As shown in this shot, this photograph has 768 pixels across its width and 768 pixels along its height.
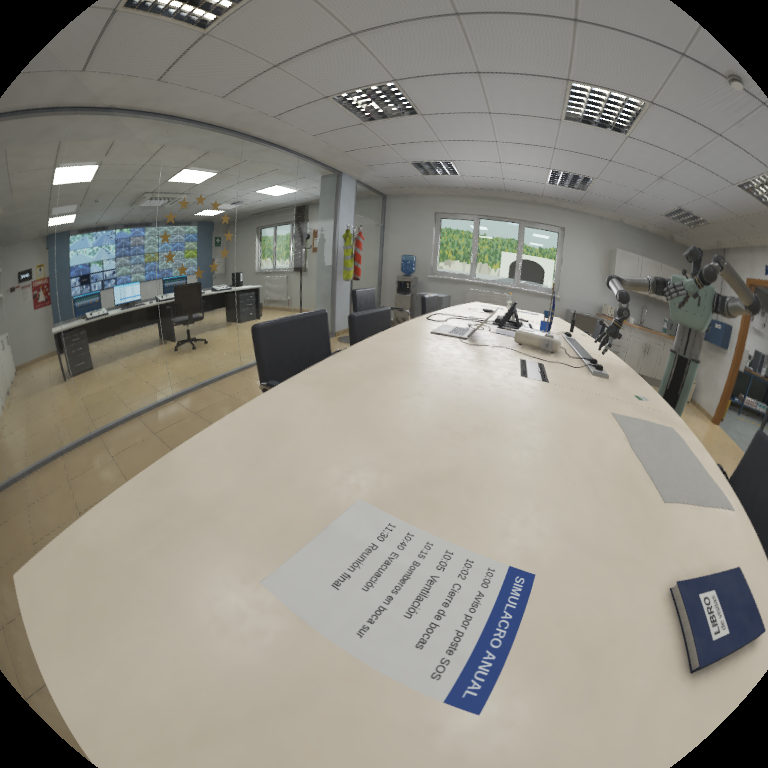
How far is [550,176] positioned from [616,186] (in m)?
0.88

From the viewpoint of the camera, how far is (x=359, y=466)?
51.9 cm

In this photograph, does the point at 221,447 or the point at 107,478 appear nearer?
the point at 221,447

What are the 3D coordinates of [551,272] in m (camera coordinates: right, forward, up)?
(3.786, 5.432, 2.520)

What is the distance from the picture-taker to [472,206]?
166.99 inches

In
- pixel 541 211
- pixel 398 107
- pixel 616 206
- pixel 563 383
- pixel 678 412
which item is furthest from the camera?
pixel 541 211

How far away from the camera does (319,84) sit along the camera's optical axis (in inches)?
49.99

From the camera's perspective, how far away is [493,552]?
1.122ft

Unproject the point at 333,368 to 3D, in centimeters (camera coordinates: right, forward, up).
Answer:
(-17.6, 99.2, 5.4)

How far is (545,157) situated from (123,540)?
385.3cm

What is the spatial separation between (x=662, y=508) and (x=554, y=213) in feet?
16.73

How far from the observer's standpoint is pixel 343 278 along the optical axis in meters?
3.83

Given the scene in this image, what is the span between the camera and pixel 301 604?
0.26 m

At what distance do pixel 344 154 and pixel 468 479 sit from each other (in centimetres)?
384.6

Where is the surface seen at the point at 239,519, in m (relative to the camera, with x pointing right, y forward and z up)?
(-0.220, 0.368, -0.206)

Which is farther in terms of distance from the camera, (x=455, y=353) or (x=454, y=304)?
(x=454, y=304)

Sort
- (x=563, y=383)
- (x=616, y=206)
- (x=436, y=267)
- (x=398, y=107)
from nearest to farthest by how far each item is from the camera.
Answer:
(x=563, y=383)
(x=398, y=107)
(x=616, y=206)
(x=436, y=267)

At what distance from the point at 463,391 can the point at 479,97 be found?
7.516 feet

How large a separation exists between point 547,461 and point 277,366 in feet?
3.26

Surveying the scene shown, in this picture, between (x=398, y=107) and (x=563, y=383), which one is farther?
(x=398, y=107)

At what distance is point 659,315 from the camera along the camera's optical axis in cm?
332.3

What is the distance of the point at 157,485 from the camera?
0.39 metres

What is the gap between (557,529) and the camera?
369 mm
